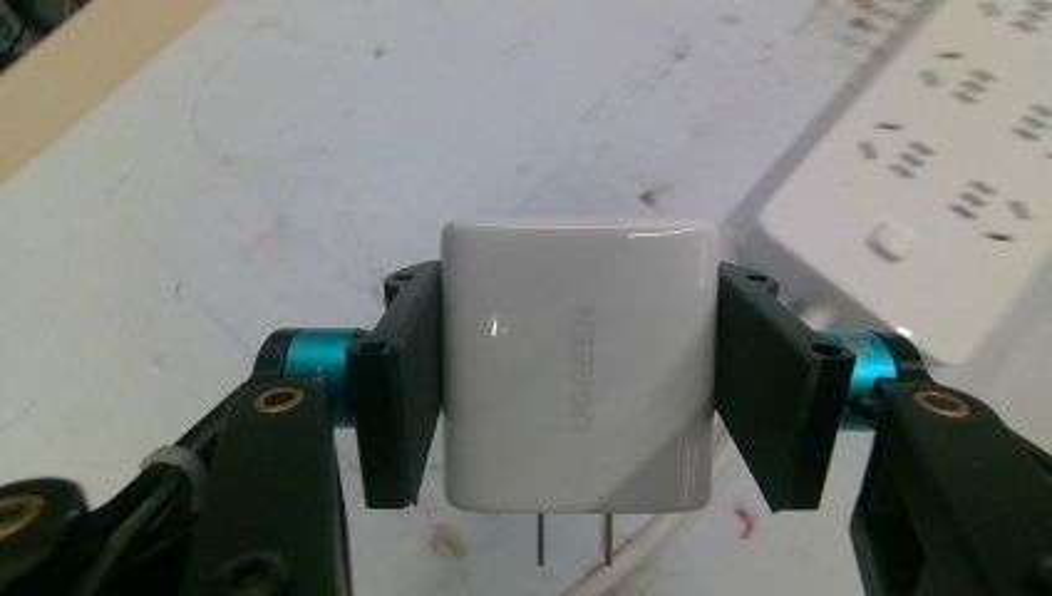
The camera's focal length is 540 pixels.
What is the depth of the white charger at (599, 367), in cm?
9.3
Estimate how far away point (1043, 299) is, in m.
0.214
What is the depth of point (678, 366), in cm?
9.1
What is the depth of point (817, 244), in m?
0.197
